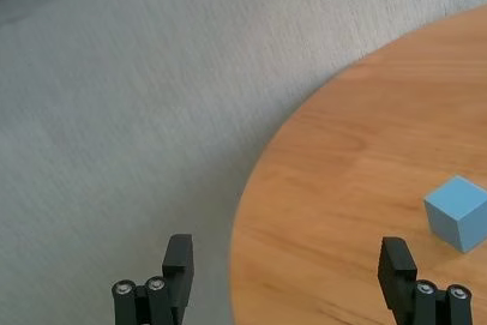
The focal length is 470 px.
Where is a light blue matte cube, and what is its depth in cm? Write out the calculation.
Position in the image: (461, 210)
Endpoints: (442, 186), (481, 240)
Size in pixels = sqrt((481 - 442)^2 + (240 - 186)^2) = 67 px
Real size ≈ 4.1 cm
Distance = focal length * real size / size in pixels = 470 * 4.1 / 67 = 28.8 cm
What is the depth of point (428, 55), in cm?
51.2
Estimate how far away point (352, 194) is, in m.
0.377
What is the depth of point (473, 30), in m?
0.520
